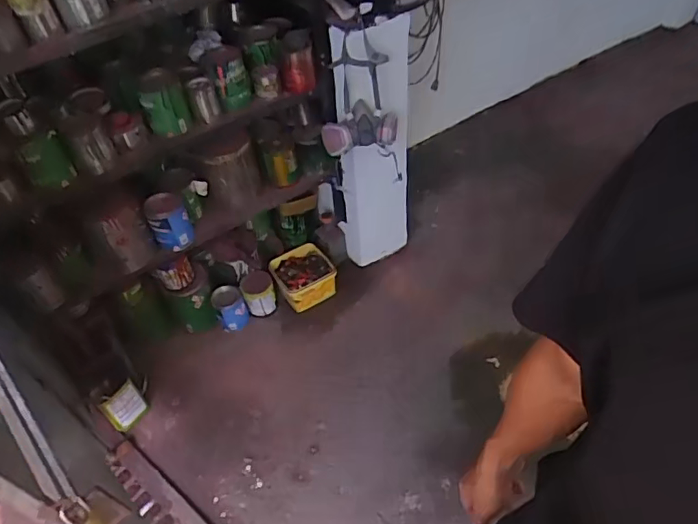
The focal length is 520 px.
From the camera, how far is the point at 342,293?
182.2 centimetres

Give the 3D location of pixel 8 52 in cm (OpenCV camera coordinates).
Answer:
(-71.4, -43.8, 109.9)

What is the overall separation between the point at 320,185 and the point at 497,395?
85.1 cm

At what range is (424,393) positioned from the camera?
1563 mm

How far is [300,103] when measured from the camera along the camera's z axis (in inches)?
56.56

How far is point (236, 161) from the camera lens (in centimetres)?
147.0

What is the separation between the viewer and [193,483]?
1.40m

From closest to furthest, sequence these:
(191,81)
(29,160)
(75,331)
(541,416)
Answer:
(541,416) < (29,160) < (191,81) < (75,331)

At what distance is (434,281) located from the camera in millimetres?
1903

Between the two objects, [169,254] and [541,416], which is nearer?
[541,416]

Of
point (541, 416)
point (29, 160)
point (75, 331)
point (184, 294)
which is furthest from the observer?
point (184, 294)

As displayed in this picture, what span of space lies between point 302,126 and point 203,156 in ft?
1.02

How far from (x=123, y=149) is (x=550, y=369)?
1146 mm

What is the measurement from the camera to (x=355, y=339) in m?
1.71

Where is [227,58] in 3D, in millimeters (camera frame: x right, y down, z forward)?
(-303, -508, 1311)

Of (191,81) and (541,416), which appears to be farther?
(191,81)

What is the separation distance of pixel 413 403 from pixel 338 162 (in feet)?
2.43

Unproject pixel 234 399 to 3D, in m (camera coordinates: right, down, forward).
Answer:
(-0.343, 0.412, 1.539)

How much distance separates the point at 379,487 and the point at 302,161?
0.95m

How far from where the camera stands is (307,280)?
1711 millimetres

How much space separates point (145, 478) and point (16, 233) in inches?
28.63

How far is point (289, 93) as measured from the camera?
137.6 centimetres

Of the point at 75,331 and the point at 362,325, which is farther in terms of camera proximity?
the point at 362,325
